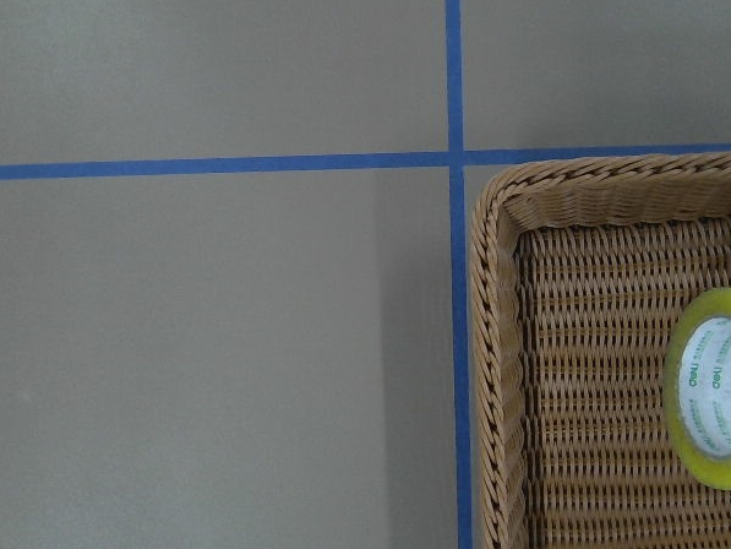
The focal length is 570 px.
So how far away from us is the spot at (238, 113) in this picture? 39.5 cm.
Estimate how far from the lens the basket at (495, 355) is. 32.6 cm.
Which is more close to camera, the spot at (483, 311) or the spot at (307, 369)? The spot at (483, 311).
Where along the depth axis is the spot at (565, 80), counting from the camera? 38.8 cm.
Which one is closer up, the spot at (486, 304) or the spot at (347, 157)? The spot at (486, 304).
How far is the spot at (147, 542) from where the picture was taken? 39.8 cm.
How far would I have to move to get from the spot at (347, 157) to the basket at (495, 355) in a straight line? 16.9 cm.
